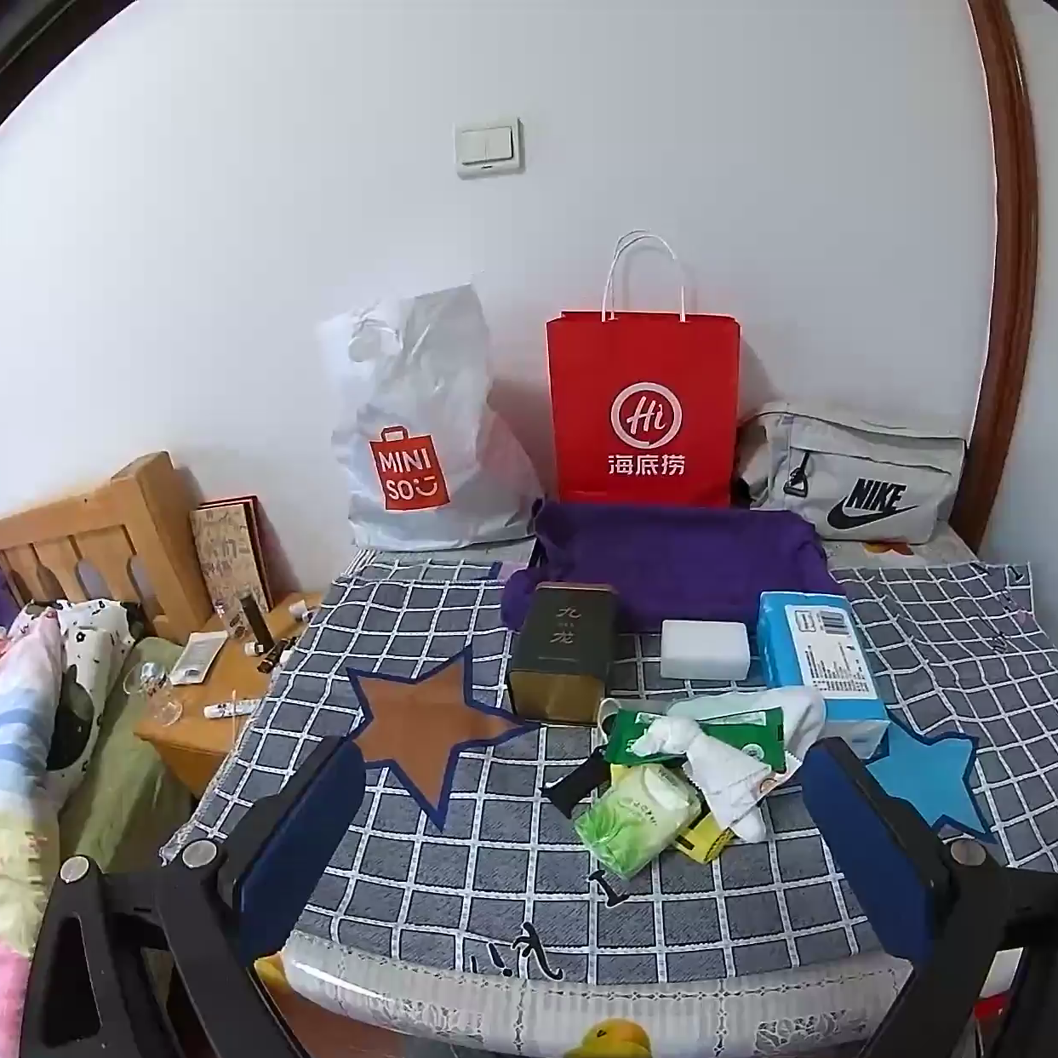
### If the brown star slid steadily leftward across the picture while the light green tissue pack @ (643,812) stayed put, would their side-to-side gap shrink at first?
1. no
2. yes
1.

### If the brown star and the blue tissue pack @ (808,639) were both pushed rightward across the camera's view, which of the blue tissue pack @ (808,639) or the brown star would be in the lead?
1. the brown star
2. the blue tissue pack
2.

### If a divider were set up midway between the light green tissue pack @ (643,812) and the blue tissue pack @ (808,639), which compartment would the light green tissue pack @ (643,812) end up in, from the camera's view: right or left?
1. right
2. left
2.

